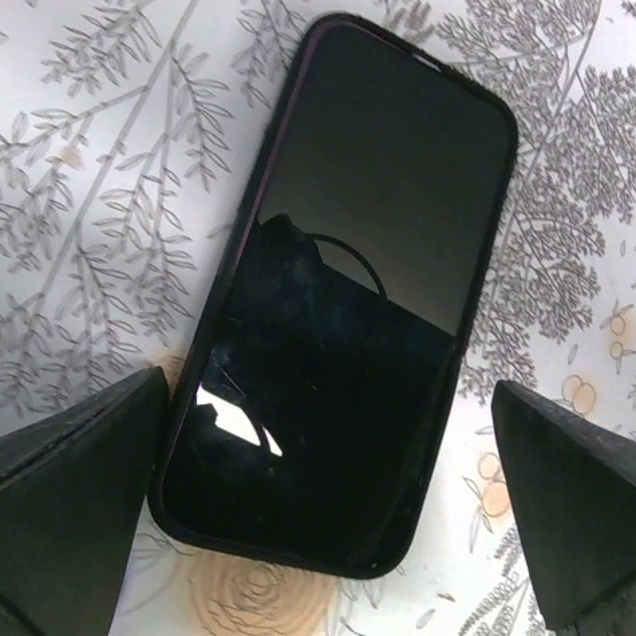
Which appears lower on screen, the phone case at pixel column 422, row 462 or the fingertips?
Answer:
the phone case at pixel column 422, row 462
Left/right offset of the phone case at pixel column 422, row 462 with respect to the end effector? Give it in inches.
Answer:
right 1.1 inches
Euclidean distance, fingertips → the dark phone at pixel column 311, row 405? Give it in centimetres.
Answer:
1.0 centimetres
